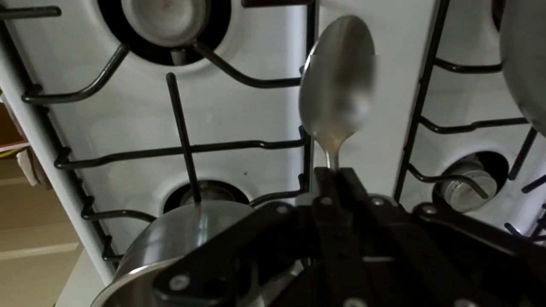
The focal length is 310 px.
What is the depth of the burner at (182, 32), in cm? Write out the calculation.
Real span: about 8.9 cm
Edge pixels: (112, 32), (225, 32)
Span in the image = 225 - 112 = 113 px
Distance = focal length * real span / span in the image = 310 * 8.9 / 113 = 24.4 cm
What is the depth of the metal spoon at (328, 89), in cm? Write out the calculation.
Real span: about 3.9 cm
Edge pixels: (300, 85), (370, 97)
Span in the image = sqrt((370 - 300)^2 + (97 - 85)^2) = 71 px
Distance = focal length * real span / span in the image = 310 * 3.9 / 71 = 17.0 cm
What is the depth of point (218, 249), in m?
0.097
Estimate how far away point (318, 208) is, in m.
0.123
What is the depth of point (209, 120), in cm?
30.7
